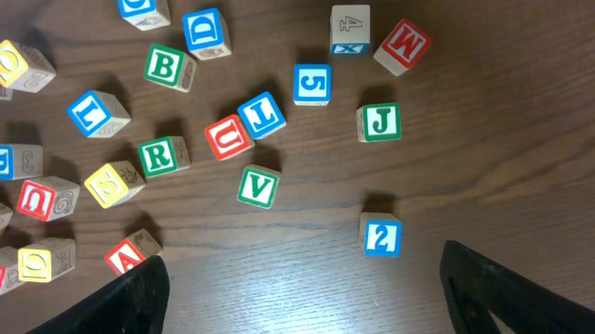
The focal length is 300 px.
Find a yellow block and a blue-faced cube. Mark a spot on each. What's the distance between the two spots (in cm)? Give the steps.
Yellow block: at (106, 186), depth ≈ 25.9 cm
Blue-faced cube: at (312, 78), depth ≈ 24.5 cm
Offset in the image plane ≈ 19.8 cm
Depth offset = 25.9 - 24.5 = 1.4 cm
Distance = √(offset in the image plane² + depth offset²) = √(19.8² + 1.4²) = 19.8 cm
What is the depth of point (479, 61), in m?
0.268
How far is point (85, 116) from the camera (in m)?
0.255
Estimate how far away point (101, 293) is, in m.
0.068
